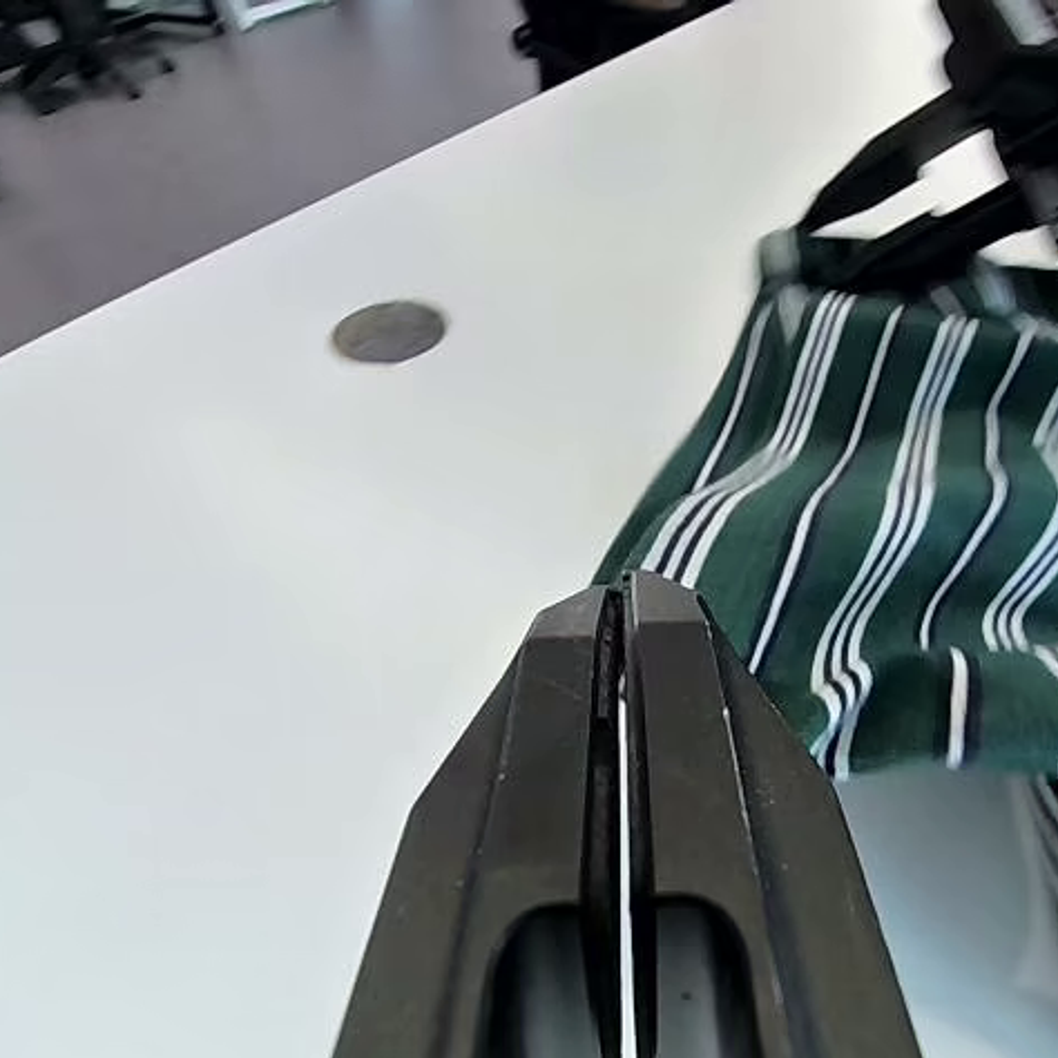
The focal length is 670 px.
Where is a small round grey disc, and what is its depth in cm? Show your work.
Location: (391, 331)
Opposite edges: (331, 332), (445, 332)
Apparent size = 445 − 331 = 114 px
Physical size ≈ 6.4 cm
Depth = focal length × physical size / apparent size = 670 × 6.4 / 114 = 37.6 cm
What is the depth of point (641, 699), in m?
0.067
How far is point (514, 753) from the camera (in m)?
0.064
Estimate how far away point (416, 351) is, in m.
0.363
